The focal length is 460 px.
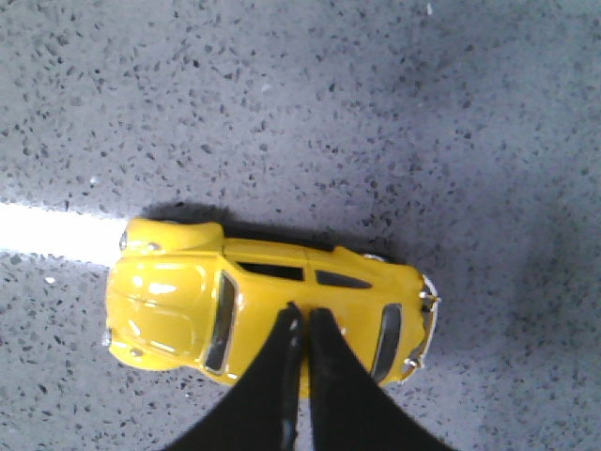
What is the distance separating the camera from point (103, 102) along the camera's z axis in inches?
5.85

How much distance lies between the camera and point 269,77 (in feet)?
0.51

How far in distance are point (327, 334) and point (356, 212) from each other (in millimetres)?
73

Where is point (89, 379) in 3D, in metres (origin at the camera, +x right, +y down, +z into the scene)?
(-0.074, 0.057, 0.161)

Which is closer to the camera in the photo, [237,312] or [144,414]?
[237,312]

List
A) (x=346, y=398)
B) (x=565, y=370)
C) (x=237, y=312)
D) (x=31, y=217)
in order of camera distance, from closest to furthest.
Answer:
(x=346, y=398) < (x=237, y=312) < (x=31, y=217) < (x=565, y=370)

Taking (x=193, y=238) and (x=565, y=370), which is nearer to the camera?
(x=193, y=238)

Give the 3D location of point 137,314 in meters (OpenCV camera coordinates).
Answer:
(-0.048, 0.029, 0.134)

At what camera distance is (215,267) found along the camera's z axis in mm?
131

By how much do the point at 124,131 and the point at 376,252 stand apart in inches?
3.76

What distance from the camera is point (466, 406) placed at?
0.18 m

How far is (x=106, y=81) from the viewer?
14.8 cm

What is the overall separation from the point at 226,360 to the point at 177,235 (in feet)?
0.13

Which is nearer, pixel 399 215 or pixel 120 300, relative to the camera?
pixel 120 300

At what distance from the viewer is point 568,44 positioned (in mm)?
165

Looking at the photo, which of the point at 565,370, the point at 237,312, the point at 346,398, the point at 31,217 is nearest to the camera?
the point at 346,398

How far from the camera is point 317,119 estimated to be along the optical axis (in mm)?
158

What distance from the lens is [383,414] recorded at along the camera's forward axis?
71 millimetres

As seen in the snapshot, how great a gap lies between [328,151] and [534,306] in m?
0.10

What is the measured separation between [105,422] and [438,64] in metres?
0.17

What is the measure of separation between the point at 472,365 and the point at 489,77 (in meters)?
0.11

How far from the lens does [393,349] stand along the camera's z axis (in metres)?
0.14

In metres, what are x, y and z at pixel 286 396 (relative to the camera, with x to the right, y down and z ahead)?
(-0.003, 0.031, 0.078)
